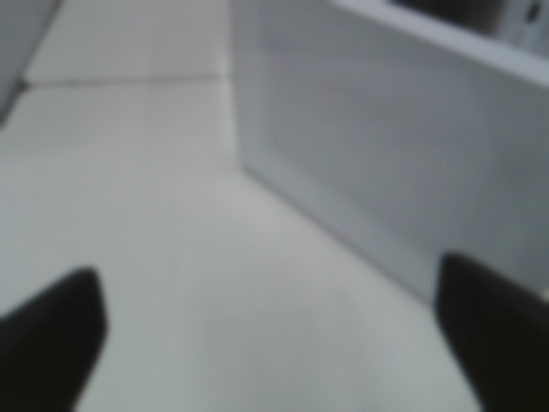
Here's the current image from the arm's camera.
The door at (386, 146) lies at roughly 0.348 metres from the camera.
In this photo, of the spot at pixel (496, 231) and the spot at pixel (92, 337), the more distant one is the spot at pixel (496, 231).
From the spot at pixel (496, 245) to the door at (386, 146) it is 0.110 metres.
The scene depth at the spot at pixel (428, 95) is 0.295 metres.
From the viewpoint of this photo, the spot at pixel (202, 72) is 0.708 metres away.
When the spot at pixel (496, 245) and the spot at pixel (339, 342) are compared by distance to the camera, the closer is the spot at pixel (496, 245).
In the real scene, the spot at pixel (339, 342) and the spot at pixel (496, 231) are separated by 0.172 metres, point to point.
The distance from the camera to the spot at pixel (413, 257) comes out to 0.399 metres.
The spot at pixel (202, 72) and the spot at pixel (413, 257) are 0.473 metres apart.
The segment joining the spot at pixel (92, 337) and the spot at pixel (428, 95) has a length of 0.261 metres.
